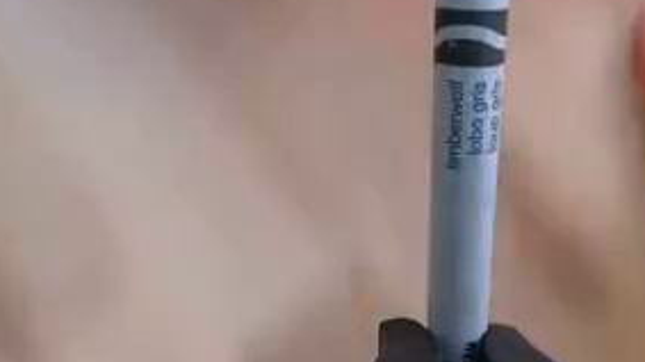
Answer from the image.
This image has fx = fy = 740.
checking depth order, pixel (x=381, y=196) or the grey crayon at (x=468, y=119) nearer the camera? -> the grey crayon at (x=468, y=119)
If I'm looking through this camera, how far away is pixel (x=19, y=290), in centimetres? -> 18.6 centimetres
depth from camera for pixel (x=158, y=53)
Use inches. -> 8.0 inches
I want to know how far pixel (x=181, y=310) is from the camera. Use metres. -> 0.182 metres
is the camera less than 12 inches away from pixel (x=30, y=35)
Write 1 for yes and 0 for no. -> 1
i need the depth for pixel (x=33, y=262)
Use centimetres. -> 18.8 centimetres
